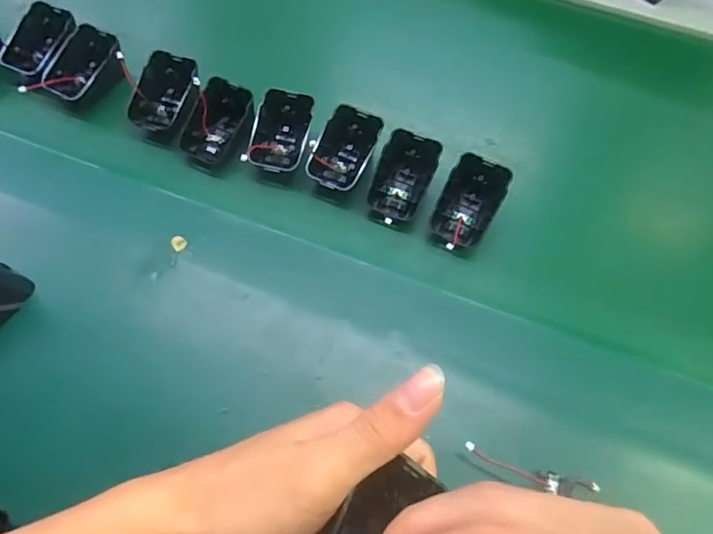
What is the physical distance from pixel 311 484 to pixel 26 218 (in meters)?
0.355

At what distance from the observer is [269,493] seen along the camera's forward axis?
18.3cm

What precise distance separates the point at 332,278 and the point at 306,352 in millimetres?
63

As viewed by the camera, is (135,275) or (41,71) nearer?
(135,275)

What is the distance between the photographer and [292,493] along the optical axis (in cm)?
18.1

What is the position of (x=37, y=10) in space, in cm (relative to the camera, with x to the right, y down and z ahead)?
(-28.8, -23.1, 46.6)

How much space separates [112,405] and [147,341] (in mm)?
47

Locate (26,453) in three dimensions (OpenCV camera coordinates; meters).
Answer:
(-0.208, 0.118, 0.325)

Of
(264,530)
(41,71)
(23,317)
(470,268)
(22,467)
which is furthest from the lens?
(470,268)

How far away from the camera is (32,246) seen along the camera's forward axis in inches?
15.62

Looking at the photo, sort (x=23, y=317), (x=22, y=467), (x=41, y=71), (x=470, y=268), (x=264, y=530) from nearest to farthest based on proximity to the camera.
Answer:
1. (x=264, y=530)
2. (x=22, y=467)
3. (x=23, y=317)
4. (x=41, y=71)
5. (x=470, y=268)

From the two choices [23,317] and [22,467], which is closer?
[22,467]

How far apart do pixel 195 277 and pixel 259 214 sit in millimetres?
74

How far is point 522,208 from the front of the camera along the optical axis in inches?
52.88

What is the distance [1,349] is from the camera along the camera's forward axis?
0.355m

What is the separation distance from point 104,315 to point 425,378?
0.269 meters

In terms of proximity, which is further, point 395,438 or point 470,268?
point 470,268

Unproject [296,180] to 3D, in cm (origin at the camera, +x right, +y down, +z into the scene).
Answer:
(-5.0, -7.2, 43.0)

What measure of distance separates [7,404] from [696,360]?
173.6 cm

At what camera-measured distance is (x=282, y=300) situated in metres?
0.378

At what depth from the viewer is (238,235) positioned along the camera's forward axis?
0.405 meters

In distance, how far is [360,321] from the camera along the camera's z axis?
373mm

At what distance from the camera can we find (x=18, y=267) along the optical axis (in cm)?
38.2
